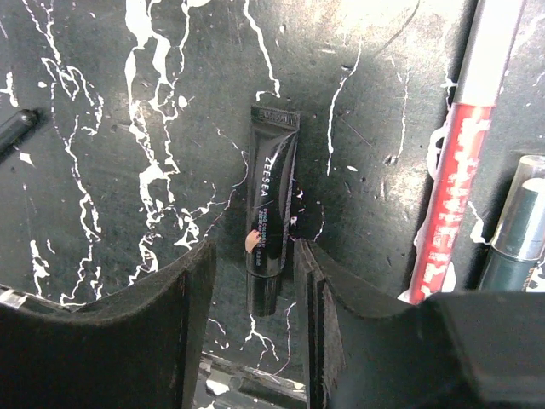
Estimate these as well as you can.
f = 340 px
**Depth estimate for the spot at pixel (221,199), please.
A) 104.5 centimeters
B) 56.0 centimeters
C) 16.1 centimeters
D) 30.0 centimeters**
C

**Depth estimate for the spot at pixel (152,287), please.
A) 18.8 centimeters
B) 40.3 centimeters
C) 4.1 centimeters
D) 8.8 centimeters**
D

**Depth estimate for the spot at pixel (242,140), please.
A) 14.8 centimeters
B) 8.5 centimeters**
A

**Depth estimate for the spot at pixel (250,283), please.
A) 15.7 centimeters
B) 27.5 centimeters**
A

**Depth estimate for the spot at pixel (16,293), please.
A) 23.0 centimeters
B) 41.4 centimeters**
A

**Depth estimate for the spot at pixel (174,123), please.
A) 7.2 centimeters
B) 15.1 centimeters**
B

